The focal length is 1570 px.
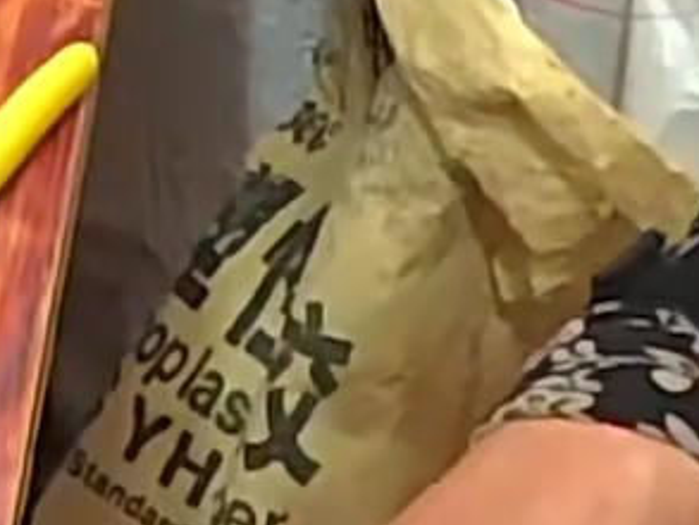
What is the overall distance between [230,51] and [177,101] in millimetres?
59

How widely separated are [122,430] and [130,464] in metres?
0.02

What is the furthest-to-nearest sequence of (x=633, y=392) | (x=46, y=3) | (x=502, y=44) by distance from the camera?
(x=502, y=44)
(x=46, y=3)
(x=633, y=392)

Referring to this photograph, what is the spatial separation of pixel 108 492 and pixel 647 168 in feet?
1.45

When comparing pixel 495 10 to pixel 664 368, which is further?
pixel 495 10

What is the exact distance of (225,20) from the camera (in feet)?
3.58

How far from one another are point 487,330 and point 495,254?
0.08 metres

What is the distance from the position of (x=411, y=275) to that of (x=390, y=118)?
67 mm

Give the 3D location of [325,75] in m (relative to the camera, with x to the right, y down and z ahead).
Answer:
(-0.014, -0.108, 0.914)

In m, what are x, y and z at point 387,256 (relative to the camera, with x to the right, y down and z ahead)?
(0.015, -0.002, 0.657)

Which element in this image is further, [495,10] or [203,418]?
[203,418]

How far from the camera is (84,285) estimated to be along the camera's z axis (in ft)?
3.80

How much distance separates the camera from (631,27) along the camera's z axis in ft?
2.33

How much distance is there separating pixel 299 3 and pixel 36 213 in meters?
0.72

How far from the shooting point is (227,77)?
1131mm

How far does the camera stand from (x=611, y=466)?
0.991 ft

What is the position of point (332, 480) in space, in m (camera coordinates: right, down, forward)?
(-0.008, 0.100, 0.714)

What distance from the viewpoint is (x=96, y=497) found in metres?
0.86

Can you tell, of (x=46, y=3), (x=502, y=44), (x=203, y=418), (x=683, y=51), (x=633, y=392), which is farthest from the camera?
(x=203, y=418)

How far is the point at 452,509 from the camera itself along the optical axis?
293 millimetres

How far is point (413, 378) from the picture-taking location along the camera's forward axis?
27.48 inches

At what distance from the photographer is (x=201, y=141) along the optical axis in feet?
3.84
